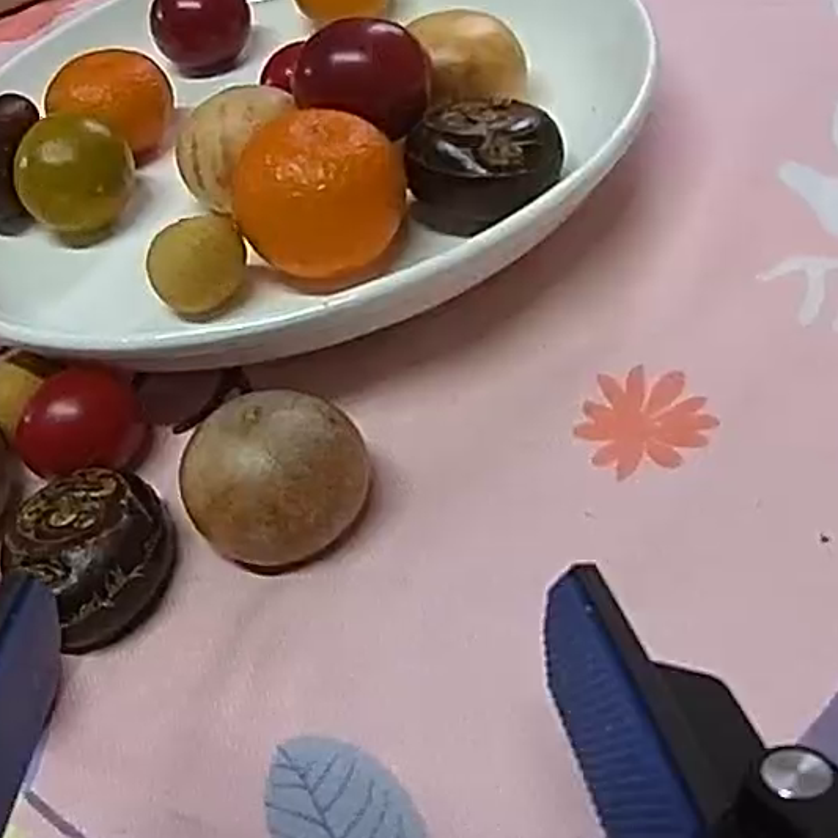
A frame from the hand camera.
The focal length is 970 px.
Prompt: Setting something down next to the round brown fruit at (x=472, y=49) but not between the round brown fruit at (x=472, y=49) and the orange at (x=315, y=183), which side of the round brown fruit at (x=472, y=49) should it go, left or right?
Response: right

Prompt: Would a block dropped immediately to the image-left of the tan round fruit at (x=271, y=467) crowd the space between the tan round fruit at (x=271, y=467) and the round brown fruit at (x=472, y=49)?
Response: no

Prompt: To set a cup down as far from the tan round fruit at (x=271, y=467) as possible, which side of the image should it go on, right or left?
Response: right

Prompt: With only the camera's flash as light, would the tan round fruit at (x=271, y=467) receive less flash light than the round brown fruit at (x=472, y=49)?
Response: no

